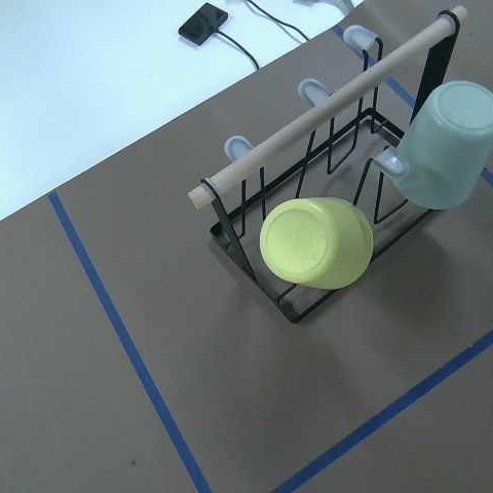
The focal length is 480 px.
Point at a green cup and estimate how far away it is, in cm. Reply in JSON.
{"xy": [314, 240], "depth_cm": 32.0}
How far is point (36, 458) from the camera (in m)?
0.441
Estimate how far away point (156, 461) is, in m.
0.429
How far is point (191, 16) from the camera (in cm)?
77.7
